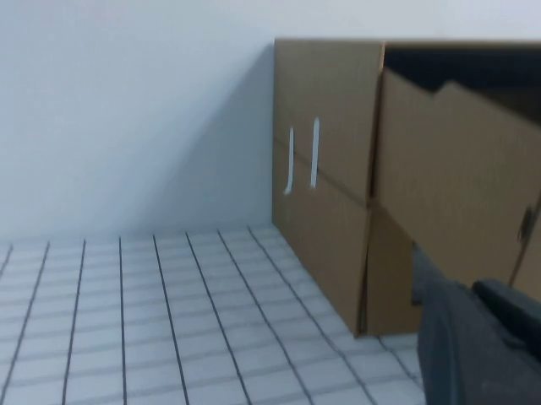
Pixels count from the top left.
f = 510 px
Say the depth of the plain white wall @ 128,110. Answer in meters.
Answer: 0.668 meters
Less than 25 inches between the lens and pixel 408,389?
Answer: yes
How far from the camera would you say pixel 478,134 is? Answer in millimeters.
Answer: 287 millimeters
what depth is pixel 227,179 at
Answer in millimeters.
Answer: 733 millimeters
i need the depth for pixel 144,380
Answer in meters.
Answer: 0.425 meters
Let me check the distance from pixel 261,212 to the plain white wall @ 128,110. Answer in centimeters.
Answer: 23.5 centimeters
